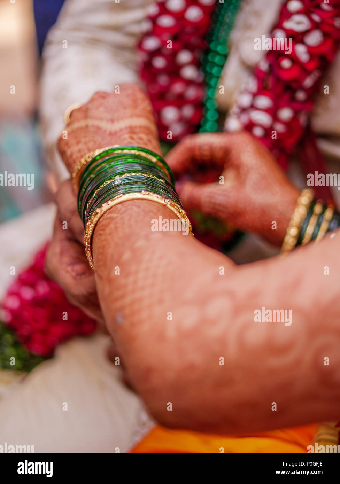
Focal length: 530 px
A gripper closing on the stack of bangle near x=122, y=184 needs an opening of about 68 millimeters.
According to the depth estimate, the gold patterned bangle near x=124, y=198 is 342 millimeters from the camera.
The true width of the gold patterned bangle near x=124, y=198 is 62 millimeters.
